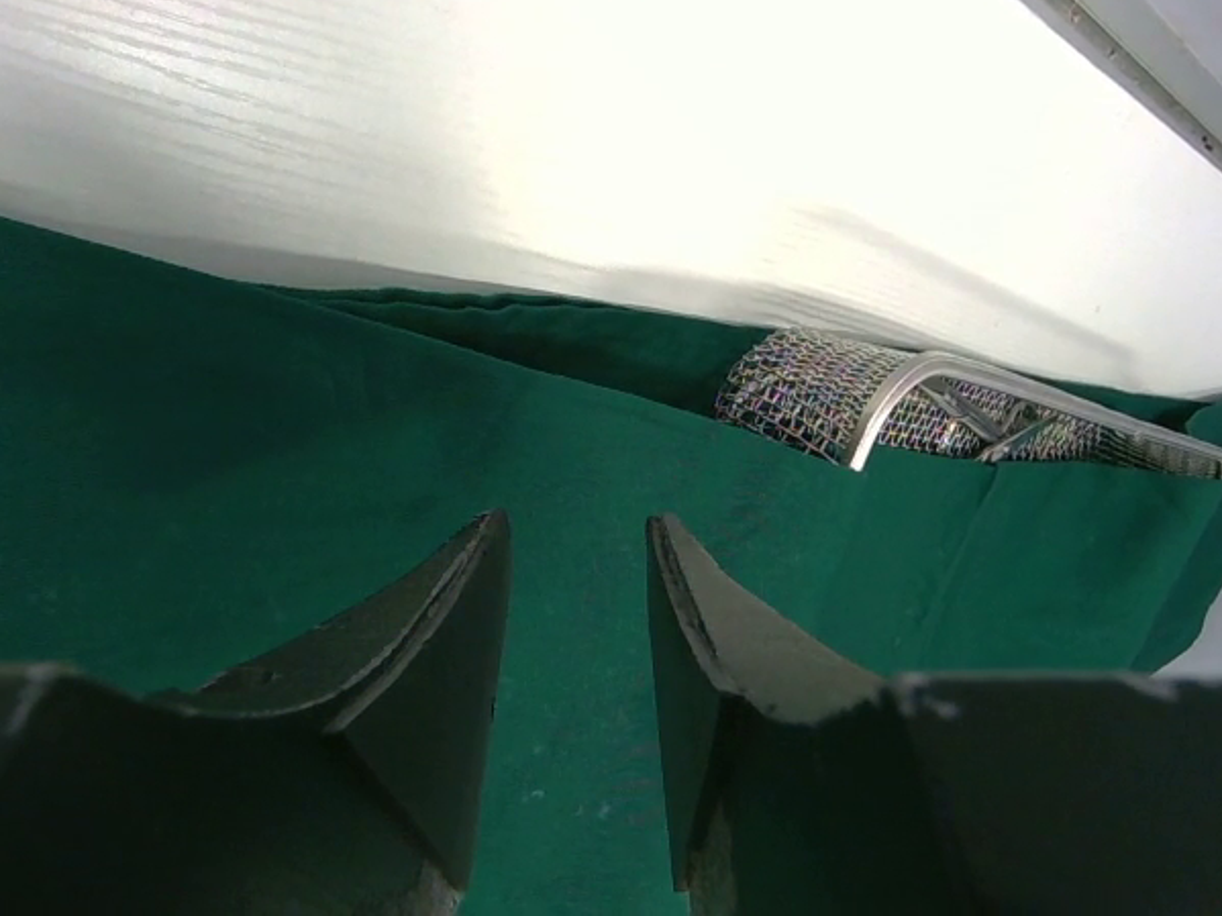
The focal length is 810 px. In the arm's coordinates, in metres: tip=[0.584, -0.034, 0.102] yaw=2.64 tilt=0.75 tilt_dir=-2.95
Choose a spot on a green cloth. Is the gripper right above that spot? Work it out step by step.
Green cloth: at (207, 458)
Where the gripper would land: (471, 441)
Gap right in the image ≈ -0.053 m
Gap up in the image ≈ 0.007 m (measured parallel to the ground, though from here the point appears below the landing spot)
Image right, in the arm's axes = (cos(yaw), sin(yaw)) = (cos(2.64), sin(2.64)) = (-0.877, 0.481)
Image up, in the arm's axes = (-sin(yaw), cos(yaw)) = (-0.481, -0.877)
Move = gap right × image right + gap up × image up = -0.053 × (-0.877, 0.481) + 0.007 × (-0.481, -0.877) = (0.043, -0.032) m
Goal = tip + move = (0.584, -0.034) + (0.043, -0.032) = (0.627, -0.066) m
Length of the move = √(0.043² + (-0.032)²) = 0.054 m
Lined up (within 0.02 m)? 0.054 ≥ 0.02, so no
